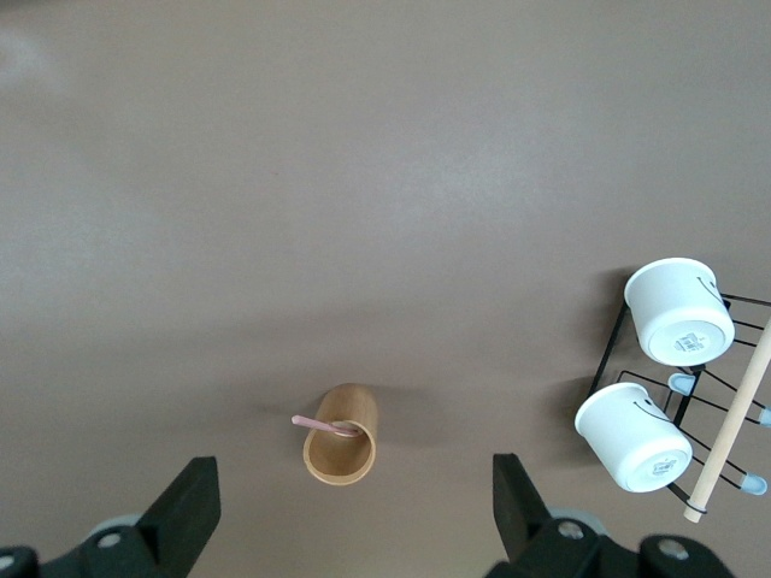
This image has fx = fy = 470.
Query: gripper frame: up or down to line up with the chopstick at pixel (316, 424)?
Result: It's down in the gripper's frame.
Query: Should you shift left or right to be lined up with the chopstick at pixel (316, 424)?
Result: Should be left.
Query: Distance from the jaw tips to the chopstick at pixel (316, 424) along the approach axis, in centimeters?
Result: I'd say 33.5 centimetres.
